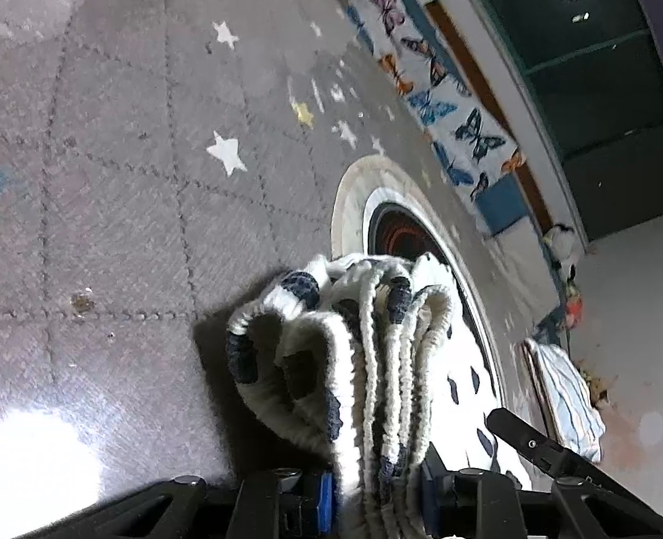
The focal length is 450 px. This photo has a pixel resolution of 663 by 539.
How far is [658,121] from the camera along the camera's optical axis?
2.396 meters

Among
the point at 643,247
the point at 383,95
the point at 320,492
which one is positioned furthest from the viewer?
the point at 643,247

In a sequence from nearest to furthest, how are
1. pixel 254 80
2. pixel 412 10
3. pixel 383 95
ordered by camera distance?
1. pixel 254 80
2. pixel 383 95
3. pixel 412 10

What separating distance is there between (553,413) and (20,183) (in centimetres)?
68.1

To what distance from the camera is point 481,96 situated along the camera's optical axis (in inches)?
88.43

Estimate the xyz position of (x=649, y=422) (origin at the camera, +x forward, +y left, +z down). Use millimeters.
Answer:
(1780, -1614, 719)

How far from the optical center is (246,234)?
18.4 cm

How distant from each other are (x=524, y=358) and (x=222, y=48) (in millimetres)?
589

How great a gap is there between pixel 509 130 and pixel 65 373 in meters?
2.675

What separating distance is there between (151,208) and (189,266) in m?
0.024

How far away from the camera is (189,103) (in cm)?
18.4

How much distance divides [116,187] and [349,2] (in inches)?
70.86

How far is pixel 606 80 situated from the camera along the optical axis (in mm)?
2365

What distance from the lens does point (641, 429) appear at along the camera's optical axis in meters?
1.787

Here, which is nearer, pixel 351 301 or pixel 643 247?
pixel 351 301

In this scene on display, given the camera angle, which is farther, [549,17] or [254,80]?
[549,17]

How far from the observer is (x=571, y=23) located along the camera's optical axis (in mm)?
2209

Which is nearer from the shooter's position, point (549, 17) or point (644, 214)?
point (549, 17)

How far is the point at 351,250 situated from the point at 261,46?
14.9cm

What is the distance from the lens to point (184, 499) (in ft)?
0.264

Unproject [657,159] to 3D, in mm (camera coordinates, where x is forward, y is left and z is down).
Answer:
(2554, -2269, -903)

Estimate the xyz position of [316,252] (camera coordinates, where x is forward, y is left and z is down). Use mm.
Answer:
(224, 8, -8)

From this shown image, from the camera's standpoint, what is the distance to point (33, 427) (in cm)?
8.3
